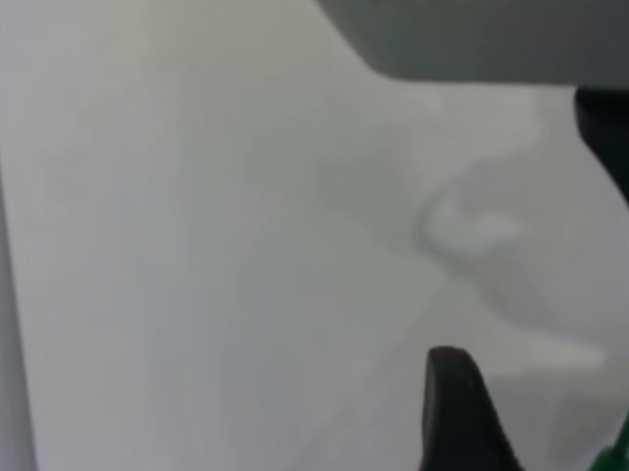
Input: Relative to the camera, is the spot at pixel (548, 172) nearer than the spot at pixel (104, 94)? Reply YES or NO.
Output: YES.
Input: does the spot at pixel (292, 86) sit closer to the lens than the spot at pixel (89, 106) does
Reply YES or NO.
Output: YES.
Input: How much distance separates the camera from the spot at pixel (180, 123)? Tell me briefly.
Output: The range from the camera to the spot at pixel (180, 123) is 13.7 inches.
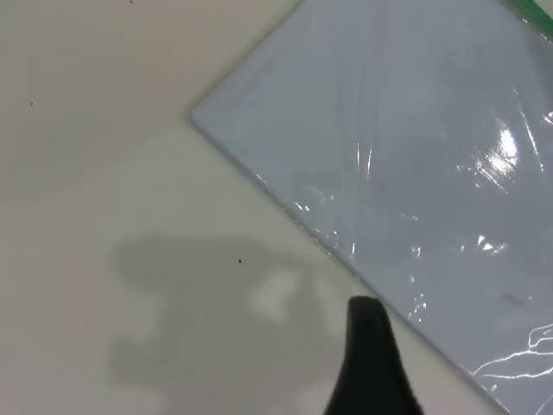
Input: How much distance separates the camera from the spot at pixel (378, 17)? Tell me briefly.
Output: The range from the camera to the spot at pixel (378, 17) is 14.1 inches.
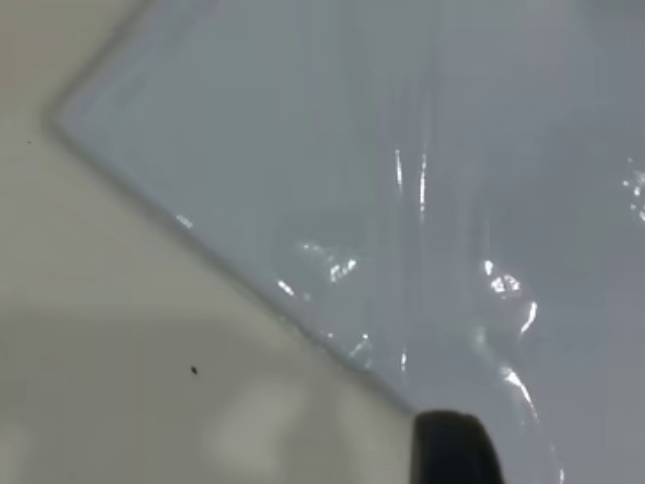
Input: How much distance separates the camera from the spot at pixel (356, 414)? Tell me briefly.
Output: The range from the camera to the spot at pixel (356, 414) is 13.2 inches.
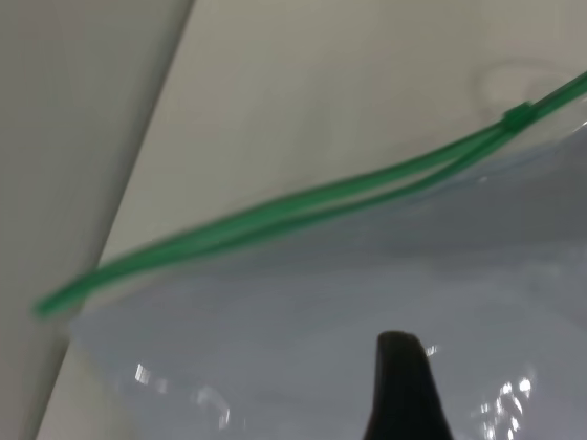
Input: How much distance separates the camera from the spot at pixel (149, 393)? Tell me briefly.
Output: The range from the camera to the spot at pixel (149, 393) is 15.5 inches.
